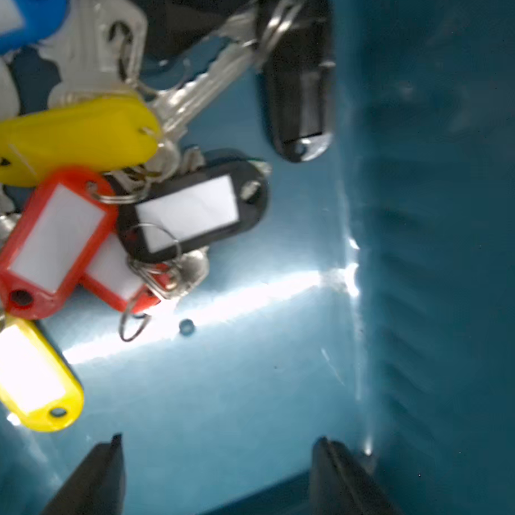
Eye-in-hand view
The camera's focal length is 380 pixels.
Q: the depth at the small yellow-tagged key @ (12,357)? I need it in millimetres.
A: about 115 mm
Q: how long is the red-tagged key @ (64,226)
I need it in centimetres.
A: about 4.6 cm
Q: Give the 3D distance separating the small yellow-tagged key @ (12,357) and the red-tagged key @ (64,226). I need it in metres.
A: about 0.043 m
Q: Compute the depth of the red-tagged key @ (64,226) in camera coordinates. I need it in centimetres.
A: about 10.5 cm
